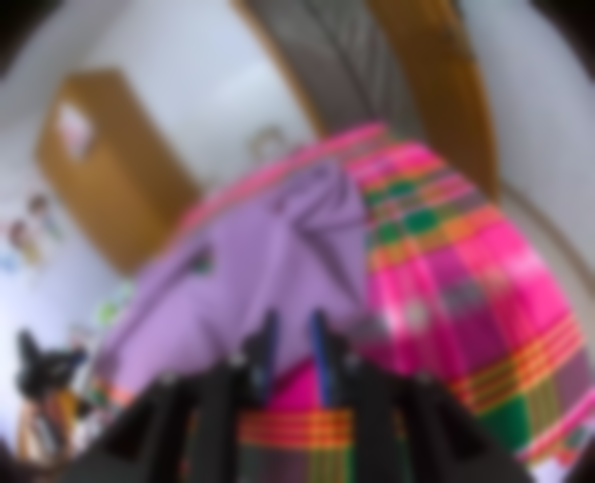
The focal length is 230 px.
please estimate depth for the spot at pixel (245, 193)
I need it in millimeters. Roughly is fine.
620 mm

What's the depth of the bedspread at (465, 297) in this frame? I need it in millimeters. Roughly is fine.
137 mm

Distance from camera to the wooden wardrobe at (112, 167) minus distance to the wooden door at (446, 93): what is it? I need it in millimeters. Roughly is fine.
173 mm

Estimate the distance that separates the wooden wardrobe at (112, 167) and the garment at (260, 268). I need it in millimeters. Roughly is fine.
1365 mm

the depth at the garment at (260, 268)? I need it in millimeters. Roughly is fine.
192 mm

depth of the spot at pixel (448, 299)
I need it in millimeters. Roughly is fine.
145 mm

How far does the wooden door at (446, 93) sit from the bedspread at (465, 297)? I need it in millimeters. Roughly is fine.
1235 mm

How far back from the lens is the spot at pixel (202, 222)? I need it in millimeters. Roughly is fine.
638 mm

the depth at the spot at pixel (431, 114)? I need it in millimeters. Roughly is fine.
1129 mm

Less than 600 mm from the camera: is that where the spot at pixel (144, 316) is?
Yes

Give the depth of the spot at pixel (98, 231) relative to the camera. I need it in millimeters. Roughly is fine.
1220 mm

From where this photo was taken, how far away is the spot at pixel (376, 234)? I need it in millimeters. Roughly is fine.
240 mm

